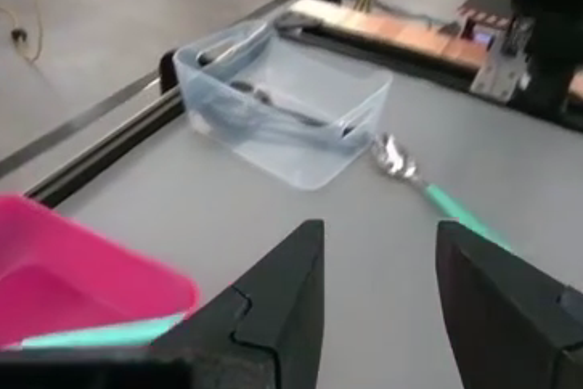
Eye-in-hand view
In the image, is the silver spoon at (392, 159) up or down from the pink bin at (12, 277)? Up.
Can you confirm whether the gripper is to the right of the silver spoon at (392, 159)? No.
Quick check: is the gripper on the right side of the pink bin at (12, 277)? Yes.
